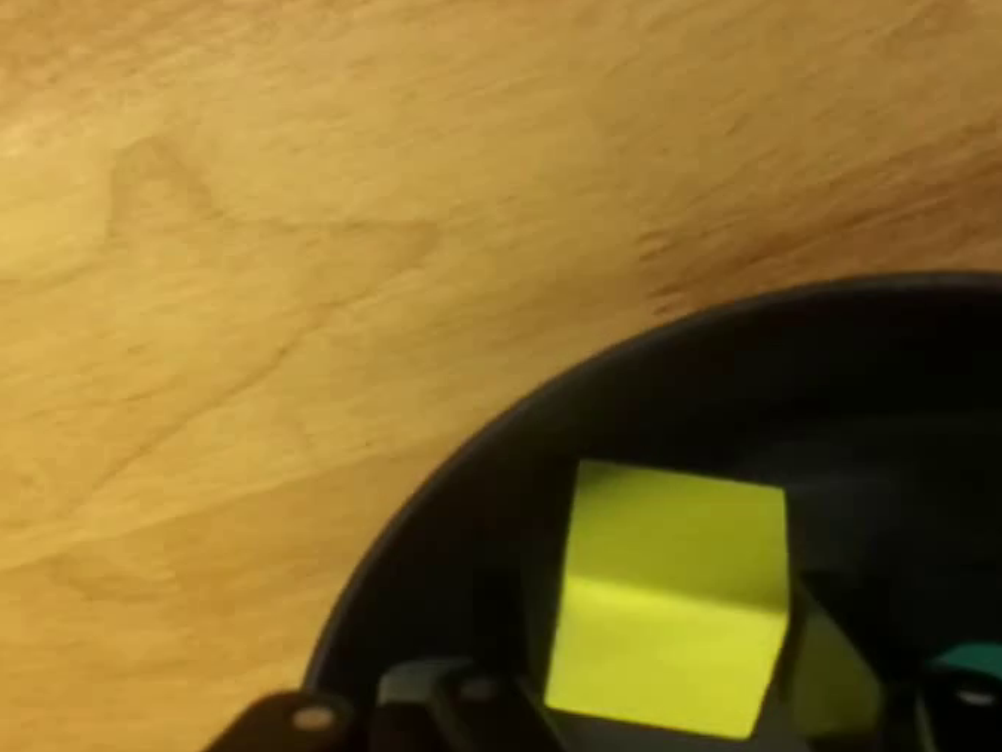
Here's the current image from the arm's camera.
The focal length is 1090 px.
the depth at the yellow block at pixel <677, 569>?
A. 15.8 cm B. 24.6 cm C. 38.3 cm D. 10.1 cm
A.
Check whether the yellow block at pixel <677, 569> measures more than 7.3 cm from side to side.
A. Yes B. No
B.
